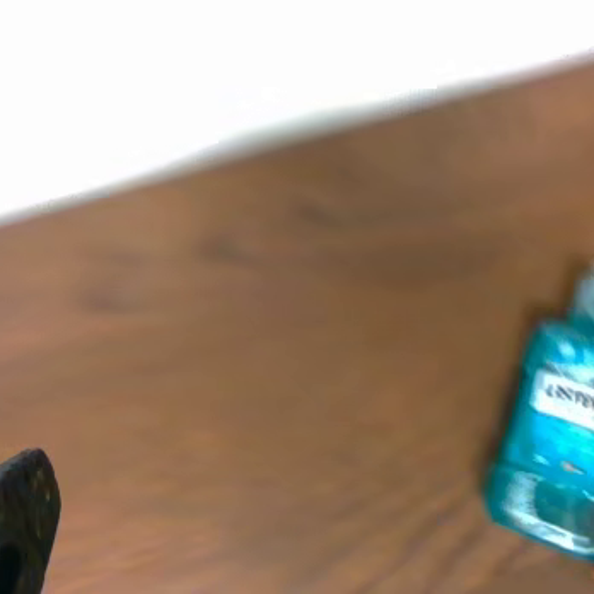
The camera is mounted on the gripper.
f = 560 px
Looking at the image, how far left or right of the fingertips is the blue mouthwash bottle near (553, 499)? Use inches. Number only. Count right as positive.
+5.3
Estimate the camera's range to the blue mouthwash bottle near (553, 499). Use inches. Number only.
12.8
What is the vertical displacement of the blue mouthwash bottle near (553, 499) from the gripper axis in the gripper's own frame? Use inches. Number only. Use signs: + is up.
-7.0
